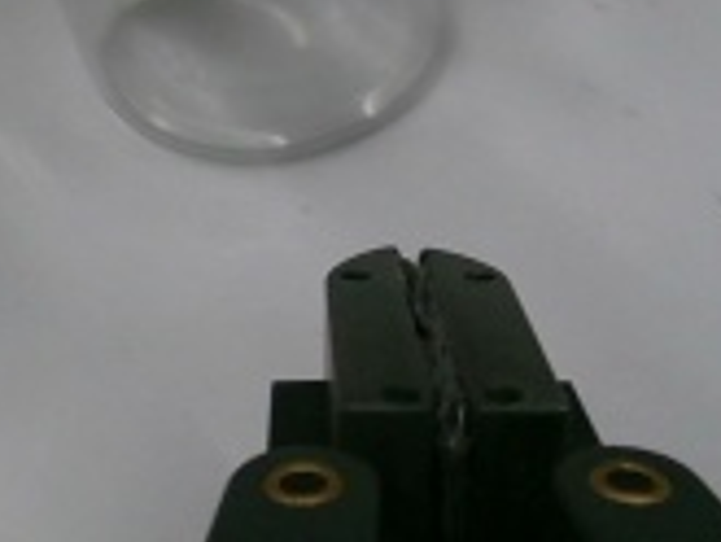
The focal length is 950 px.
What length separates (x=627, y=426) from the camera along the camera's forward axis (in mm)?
150

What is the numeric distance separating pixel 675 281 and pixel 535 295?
0.078 ft

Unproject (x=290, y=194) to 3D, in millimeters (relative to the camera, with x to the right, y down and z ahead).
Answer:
(-13, -14, 176)

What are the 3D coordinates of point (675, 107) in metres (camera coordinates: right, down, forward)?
(0.060, -0.032, 0.184)

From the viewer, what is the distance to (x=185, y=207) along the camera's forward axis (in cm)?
17.6

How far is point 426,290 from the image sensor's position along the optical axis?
10.1cm

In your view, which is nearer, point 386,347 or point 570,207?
point 386,347

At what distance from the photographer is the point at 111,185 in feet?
0.588

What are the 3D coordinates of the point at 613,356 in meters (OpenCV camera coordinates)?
(0.041, 0.014, 0.156)

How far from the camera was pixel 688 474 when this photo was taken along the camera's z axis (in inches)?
2.78

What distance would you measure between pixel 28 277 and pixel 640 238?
0.109 m

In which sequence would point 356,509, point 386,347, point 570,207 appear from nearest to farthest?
1. point 356,509
2. point 386,347
3. point 570,207

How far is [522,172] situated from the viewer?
17.7cm

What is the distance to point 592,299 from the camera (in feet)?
0.532

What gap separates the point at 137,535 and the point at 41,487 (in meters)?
0.018

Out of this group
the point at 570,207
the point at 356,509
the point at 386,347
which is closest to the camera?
the point at 356,509

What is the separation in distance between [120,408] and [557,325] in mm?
73

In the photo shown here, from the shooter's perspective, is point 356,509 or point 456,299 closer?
point 356,509

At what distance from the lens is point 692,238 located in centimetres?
16.8

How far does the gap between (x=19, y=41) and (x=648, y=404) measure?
0.147m

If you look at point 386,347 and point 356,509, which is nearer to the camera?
point 356,509

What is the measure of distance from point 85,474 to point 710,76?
0.451 feet

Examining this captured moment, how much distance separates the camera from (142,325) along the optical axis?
0.163 m
